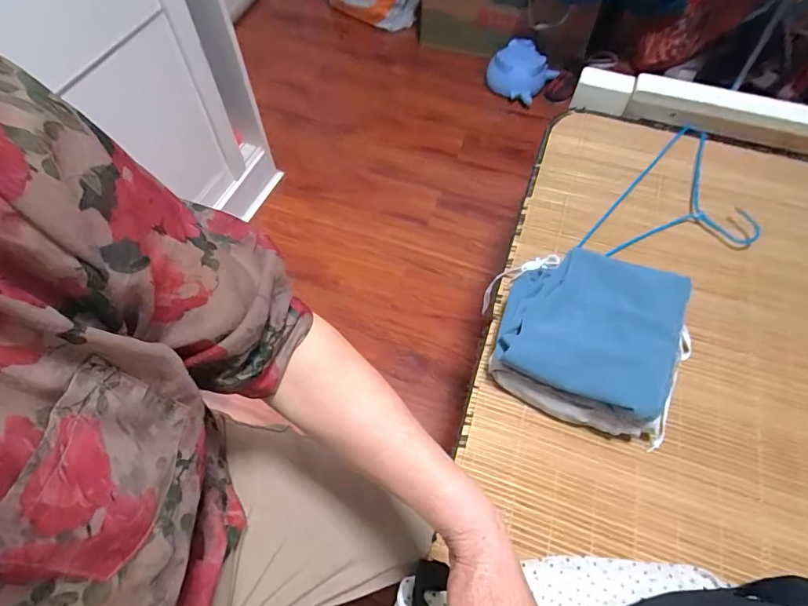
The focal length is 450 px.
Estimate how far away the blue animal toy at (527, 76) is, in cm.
152.8
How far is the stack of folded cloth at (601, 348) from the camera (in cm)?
58.1
